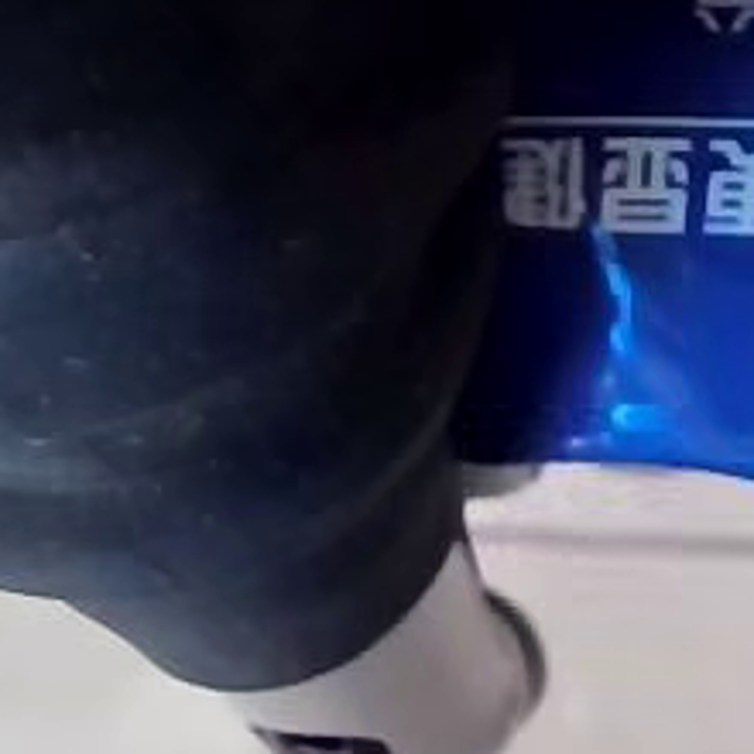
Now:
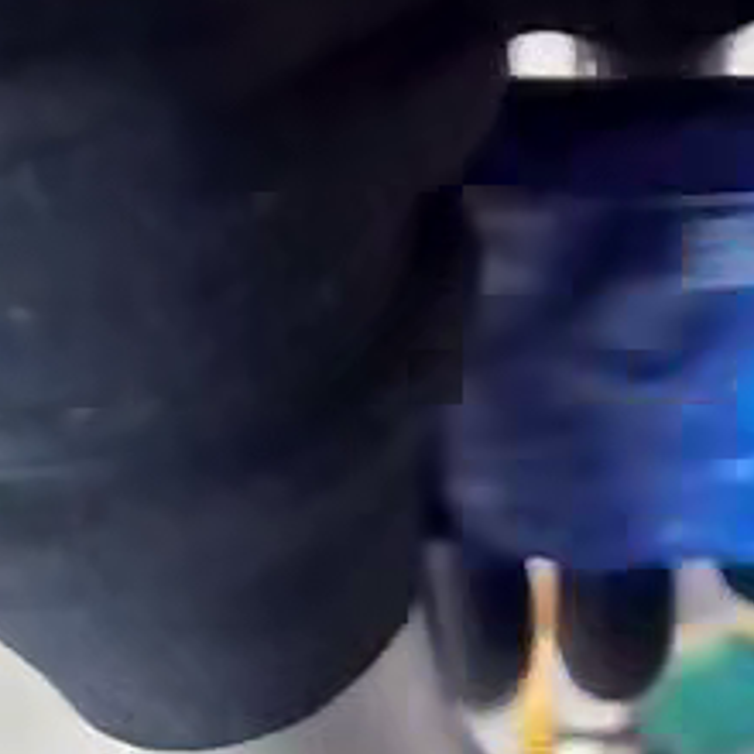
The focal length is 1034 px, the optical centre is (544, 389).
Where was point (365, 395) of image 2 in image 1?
on the gripper
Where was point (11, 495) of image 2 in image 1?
on the gripper
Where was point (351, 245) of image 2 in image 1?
on the gripper
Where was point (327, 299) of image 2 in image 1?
on the gripper
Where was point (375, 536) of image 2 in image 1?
on the gripper
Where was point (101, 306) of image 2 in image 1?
on the gripper
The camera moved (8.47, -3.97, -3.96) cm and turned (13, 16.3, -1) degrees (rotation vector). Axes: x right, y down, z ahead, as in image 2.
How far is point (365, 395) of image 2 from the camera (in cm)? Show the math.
In image 1: it moves with the camera, so can't triangulate
Estimated depth: about 6.8 cm
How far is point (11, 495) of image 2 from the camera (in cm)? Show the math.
In image 1: it moves with the camera, so can't triangulate
Estimated depth: about 6.3 cm
